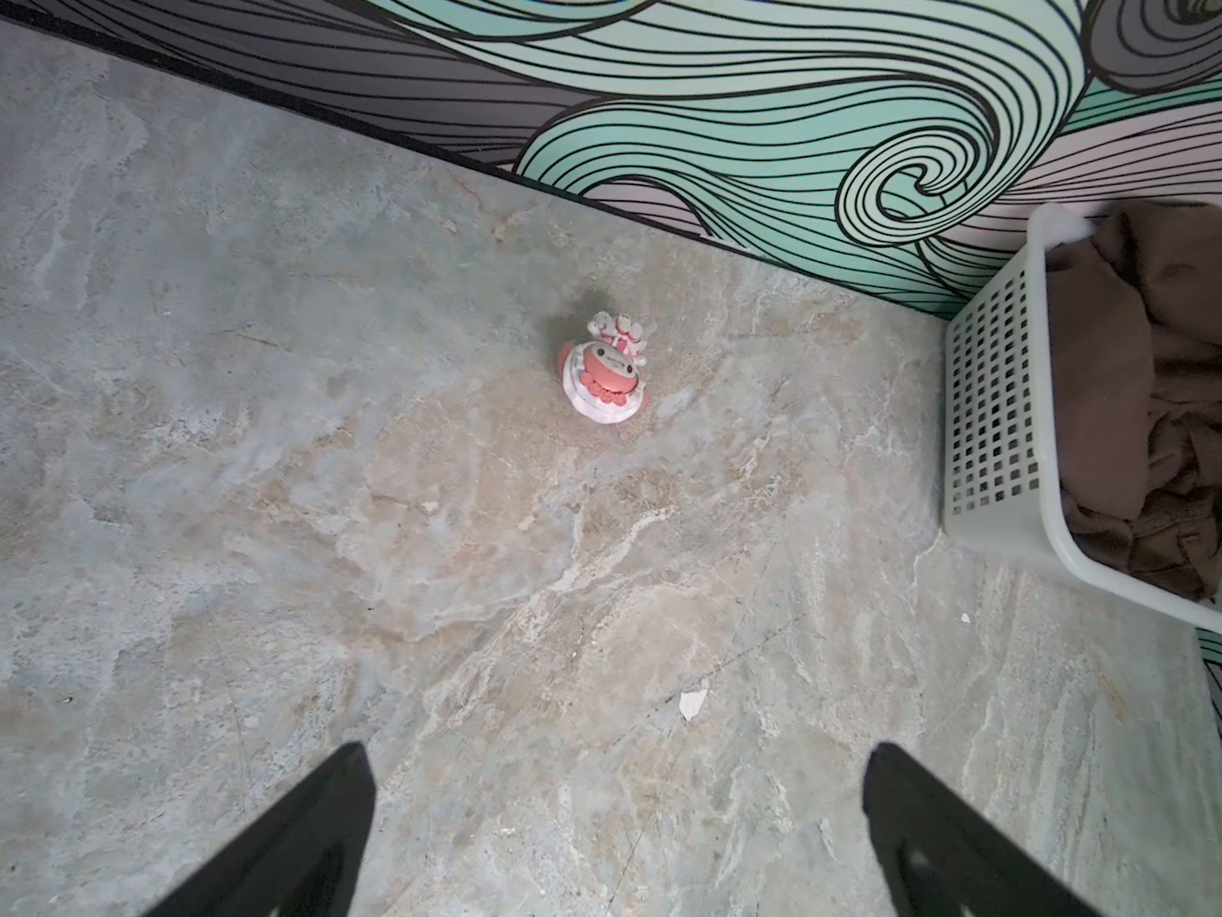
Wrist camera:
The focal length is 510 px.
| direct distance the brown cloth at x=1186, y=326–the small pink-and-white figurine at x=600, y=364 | 0.429 m |
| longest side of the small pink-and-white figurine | 0.065 m |
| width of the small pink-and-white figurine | 0.046 m |
